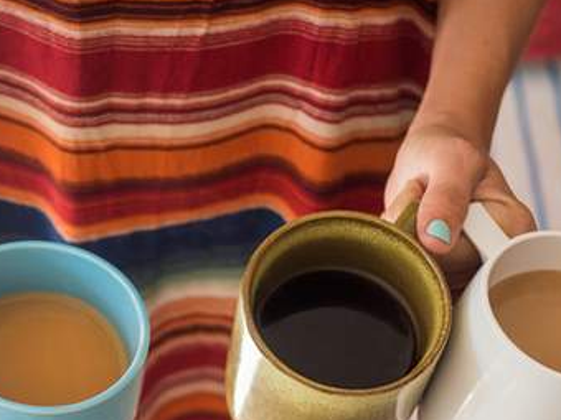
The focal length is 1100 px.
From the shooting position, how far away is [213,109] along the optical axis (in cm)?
67

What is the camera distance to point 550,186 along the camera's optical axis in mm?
1554

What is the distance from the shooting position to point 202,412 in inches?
37.5

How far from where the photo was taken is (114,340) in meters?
0.60

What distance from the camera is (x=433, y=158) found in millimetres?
615

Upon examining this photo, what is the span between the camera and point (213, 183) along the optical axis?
2.37 feet

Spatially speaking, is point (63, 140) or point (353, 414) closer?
point (353, 414)

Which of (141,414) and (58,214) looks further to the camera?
(141,414)

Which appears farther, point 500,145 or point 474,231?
point 500,145

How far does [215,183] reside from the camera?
722 mm

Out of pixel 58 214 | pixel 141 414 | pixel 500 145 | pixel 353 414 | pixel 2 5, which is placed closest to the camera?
pixel 353 414

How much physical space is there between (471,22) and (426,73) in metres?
0.05

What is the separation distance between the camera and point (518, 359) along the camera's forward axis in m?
0.52

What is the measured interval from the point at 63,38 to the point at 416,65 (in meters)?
0.23

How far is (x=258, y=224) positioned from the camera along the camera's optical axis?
774mm

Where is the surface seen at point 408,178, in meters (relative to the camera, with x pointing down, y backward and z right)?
(-0.02, -0.62, 0.07)

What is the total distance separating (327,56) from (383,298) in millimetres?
150

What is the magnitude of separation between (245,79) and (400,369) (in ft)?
0.64

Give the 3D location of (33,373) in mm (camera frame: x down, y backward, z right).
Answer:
(88, -586, -134)

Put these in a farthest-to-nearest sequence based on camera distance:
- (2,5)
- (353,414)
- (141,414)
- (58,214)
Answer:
(141,414) → (58,214) → (2,5) → (353,414)

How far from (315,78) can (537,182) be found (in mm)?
951

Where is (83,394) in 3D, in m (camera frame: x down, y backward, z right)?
(0.10, -0.58, -0.11)

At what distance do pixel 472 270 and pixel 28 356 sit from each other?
247mm
